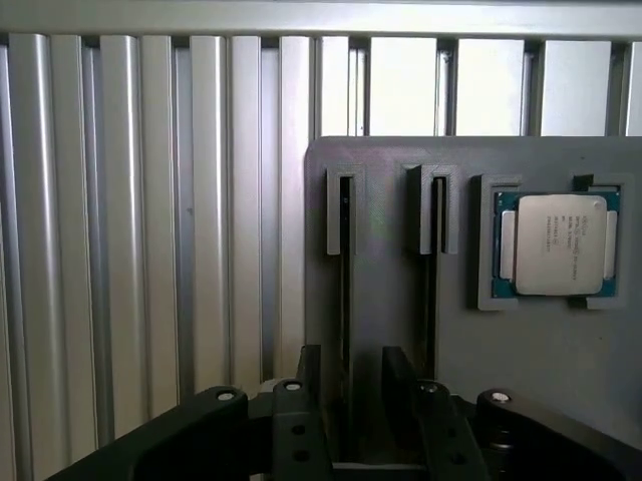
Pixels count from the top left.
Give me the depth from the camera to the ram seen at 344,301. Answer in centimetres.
about 17.1 centimetres

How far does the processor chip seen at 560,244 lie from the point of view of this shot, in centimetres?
about 16.3 centimetres

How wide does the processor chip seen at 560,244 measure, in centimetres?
about 3.9 centimetres

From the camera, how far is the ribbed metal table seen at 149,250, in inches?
about 7.3 inches

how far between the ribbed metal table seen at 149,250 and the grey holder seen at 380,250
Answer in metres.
about 0.108 metres

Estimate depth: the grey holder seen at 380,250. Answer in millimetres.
about 177 millimetres

